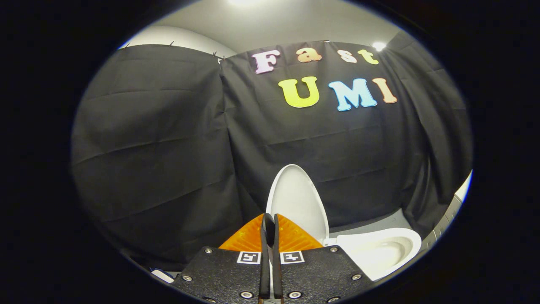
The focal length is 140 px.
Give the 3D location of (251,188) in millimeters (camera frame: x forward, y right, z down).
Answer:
(1171, -199, 313)

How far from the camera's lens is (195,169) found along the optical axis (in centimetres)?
77.6

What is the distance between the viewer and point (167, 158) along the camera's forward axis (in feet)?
2.004

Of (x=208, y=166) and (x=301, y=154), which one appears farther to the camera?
(x=301, y=154)

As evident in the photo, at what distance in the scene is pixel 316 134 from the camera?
1.043 m

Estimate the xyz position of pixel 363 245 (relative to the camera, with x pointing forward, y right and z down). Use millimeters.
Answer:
(320, 322, 363)

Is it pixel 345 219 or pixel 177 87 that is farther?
pixel 345 219

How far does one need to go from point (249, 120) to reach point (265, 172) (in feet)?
1.704

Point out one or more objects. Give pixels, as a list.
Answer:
- open bowl [382, 251]
- lid [297, 200]

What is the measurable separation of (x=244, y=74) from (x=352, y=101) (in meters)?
1.043

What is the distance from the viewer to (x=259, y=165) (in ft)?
3.729

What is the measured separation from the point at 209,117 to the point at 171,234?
96.0 centimetres

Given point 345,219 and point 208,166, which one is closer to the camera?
point 208,166

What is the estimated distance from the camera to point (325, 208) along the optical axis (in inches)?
40.73

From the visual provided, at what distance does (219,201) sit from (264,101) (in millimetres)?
982

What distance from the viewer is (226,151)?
1.057 metres

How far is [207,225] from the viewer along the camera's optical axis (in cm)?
72.7

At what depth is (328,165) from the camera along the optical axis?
1.024 metres
